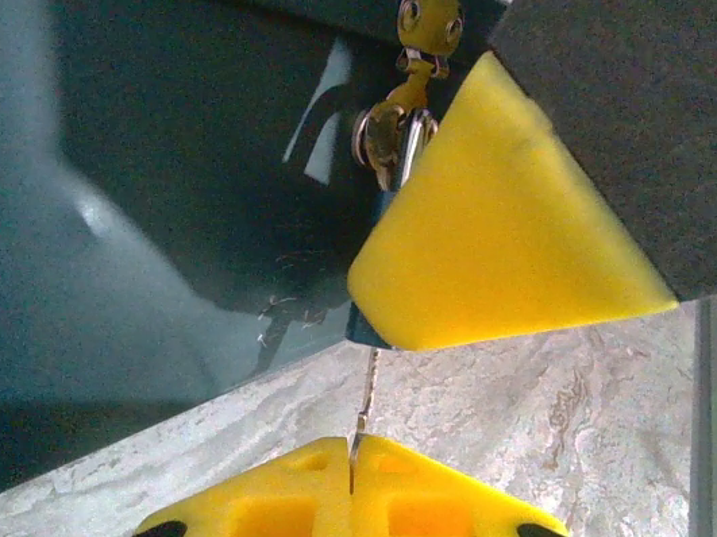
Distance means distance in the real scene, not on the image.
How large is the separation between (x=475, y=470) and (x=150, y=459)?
13.0 centimetres

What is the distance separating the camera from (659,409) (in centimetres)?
32.6

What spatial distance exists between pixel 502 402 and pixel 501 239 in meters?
0.212

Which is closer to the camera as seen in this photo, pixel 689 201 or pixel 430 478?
pixel 689 201

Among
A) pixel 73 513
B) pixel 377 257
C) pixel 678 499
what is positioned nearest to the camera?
pixel 377 257

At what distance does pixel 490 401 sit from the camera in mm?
247

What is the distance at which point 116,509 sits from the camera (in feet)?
0.455

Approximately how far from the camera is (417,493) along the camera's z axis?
0.071 metres

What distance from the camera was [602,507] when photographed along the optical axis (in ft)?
0.806

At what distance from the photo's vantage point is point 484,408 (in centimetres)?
24.3

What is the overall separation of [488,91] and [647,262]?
22 millimetres

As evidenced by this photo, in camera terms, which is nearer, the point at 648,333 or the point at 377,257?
the point at 377,257

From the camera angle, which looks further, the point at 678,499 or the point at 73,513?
the point at 678,499

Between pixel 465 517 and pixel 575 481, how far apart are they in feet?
0.683

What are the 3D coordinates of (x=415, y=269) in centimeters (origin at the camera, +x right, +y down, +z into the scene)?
(0.7, 0.0, 6.6)

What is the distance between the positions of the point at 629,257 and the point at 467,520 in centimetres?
3.9

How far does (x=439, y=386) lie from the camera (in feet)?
0.769

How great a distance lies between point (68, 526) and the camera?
0.130 metres

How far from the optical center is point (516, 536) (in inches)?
2.43

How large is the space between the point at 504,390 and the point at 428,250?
21.2 cm

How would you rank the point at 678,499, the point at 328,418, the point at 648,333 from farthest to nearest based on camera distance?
the point at 648,333
the point at 678,499
the point at 328,418

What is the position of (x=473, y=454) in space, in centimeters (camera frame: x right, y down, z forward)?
(4.8, 7.7, 22.2)

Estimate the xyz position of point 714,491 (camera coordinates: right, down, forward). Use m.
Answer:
(0.201, 0.126, 0.305)
